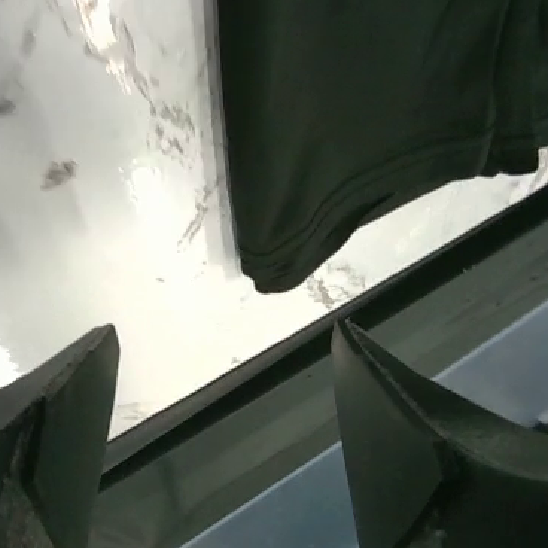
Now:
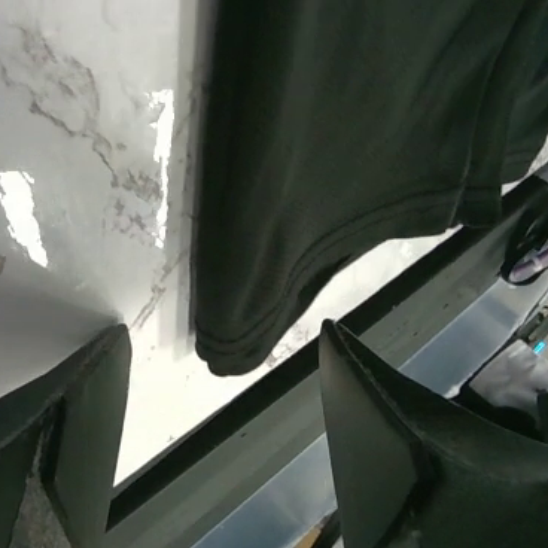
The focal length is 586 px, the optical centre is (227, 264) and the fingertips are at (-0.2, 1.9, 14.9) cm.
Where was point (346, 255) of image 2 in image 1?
[385, 195]
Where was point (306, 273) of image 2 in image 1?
[338, 209]
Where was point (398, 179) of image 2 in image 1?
[419, 125]
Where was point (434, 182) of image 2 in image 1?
[457, 128]
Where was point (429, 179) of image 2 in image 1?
[452, 125]
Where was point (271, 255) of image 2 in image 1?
[296, 188]
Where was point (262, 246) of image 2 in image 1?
[285, 178]
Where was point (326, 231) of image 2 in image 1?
[355, 172]
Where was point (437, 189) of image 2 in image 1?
[461, 136]
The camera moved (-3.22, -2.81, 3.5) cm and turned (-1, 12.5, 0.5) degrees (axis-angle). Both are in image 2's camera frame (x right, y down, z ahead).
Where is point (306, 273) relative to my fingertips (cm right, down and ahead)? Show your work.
In image 1: (338, 209)
Lens distortion: small
With the camera's turn undone = (338, 209) rotated by (1, -12.5, -0.5) degrees = (208, 199)
Disparity in x = 208 − 306 = -98 px
Pixels from centre = 208 − 227 = -19 px
Depth = (focal length × move right − pixels from centre × move ahead) ÷ disparity = (586 × (-3.22) − (-19) × 3.5) ÷ (-98) = (-1886.92 − (-66.5)) ÷ (-98) = -1820.42 ÷ (-98) = 18.6 cm
Right of the camera = (x − centre x) × depth ÷ focal length = (306 − 227) × 18.6 ÷ 586 = 2.5 cm
Down from the camera = (y − centre y) × depth ÷ focal length = (273 − 264) × 18.6 ÷ 586 = 0.3 cm
From the fingertips = (right, down, depth) − fingertips = (2.5, 0.3, 18.6) − (-0.2, 1.9, 14.9) = (2.7, -1.6, 3.7) cm
Between the fingers? no
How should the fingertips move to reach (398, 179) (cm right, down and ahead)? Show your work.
In image 1: (419, 125)
Lens distortion: small
With the camera's turn undone = (419, 125) rotated by (1, -12.5, -0.5) degrees = (284, 120)
Disparity in x = 284 − 398 = -114 px
Pixels from centre = 284 − 227 = 57 px
Depth = (focal length × move right − pixels from centre × move ahead) ÷ disparity = (586 × (-3.22) − 57 × 3.5) ÷ (-114) = (-1886.92 − 199.5) ÷ (-114) = -2086.42 ÷ (-114) = 18.3 cm
Right of the camera = (x − centre x) × depth ÷ focal length = (398 − 227) × 18.3 ÷ 586 = 5.3 cm
Down from the camera = (y − centre y) × depth ÷ focal length = (179 − 264) × 18.3 ÷ 586 = -2.7 cm
From the fingertips = (right, down, depth) − fingertips = (5.3, -2.7, 18.3) − (-0.2, 1.9, 14.9) = (5.5, -4.6, 3.4) cm
Between the fingers? no
